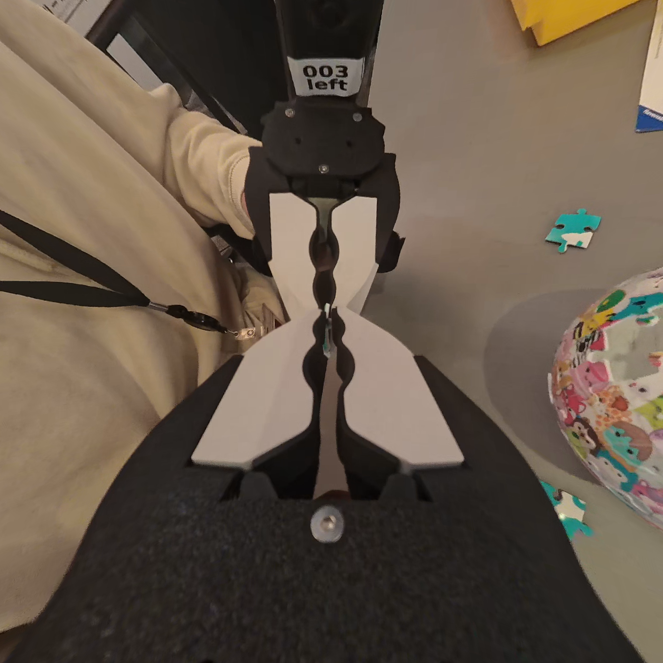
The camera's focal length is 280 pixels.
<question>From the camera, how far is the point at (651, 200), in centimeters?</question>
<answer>20.9 centimetres</answer>
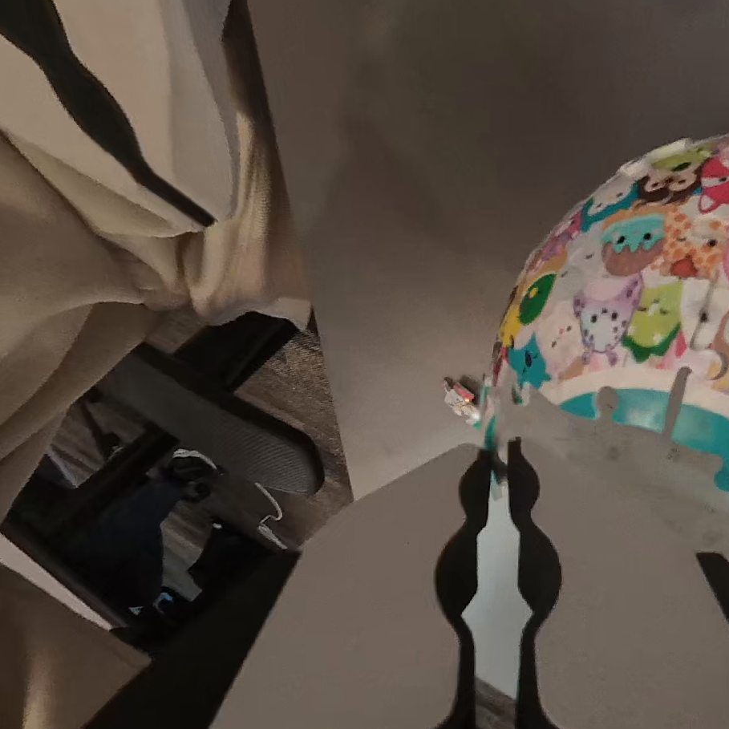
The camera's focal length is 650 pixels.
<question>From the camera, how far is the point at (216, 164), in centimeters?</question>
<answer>16.9 centimetres</answer>
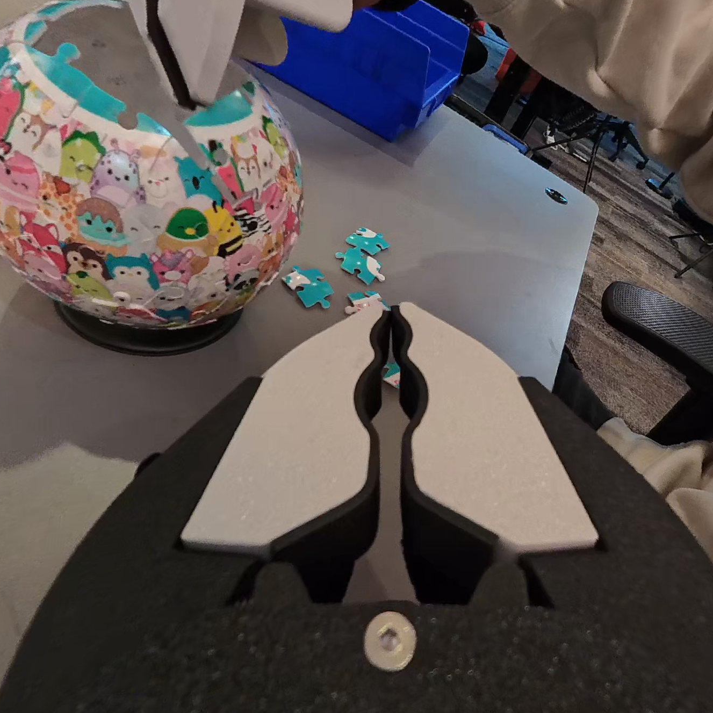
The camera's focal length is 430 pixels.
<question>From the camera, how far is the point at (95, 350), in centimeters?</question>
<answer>22.0 centimetres</answer>
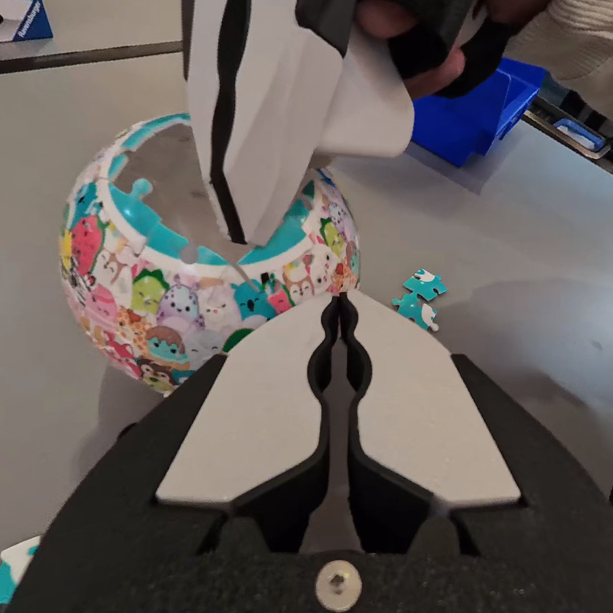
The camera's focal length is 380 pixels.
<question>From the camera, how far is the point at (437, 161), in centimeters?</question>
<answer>42.7 centimetres</answer>
